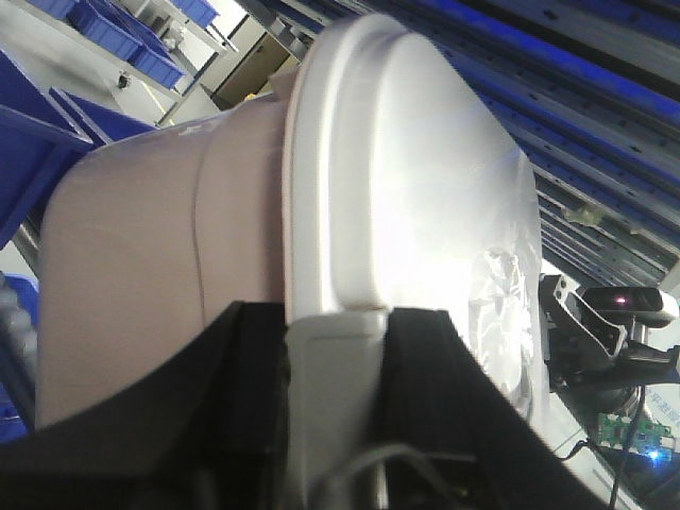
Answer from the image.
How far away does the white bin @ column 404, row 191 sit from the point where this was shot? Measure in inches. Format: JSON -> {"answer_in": 6.6}
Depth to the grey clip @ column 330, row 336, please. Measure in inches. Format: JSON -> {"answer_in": 4.2}
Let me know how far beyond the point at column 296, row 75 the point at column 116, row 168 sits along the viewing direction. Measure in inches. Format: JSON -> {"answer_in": 1.8}
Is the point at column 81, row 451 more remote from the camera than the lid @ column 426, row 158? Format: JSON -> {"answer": false}
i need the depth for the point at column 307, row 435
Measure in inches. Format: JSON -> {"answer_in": 4.0}
